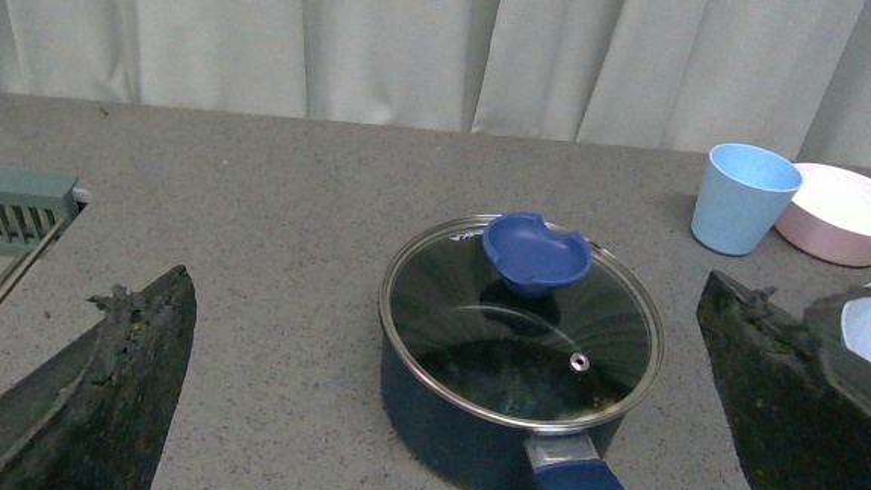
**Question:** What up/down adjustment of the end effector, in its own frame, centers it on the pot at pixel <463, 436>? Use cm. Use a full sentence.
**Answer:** The up/down move of the end effector in its own frame that lines it up with the pot at pixel <463, 436> is 21.3 centimeters down.

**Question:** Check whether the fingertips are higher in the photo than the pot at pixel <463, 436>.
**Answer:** Yes.

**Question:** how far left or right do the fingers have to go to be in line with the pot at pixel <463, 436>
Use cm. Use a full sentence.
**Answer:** The sideways correction needed to align the end effector with the pot at pixel <463, 436> is 3.1 centimeters to the right.

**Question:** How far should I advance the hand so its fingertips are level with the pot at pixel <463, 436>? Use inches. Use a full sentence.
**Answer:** The approach depth from the fingertips to the pot at pixel <463, 436> is about 5.1 inches.

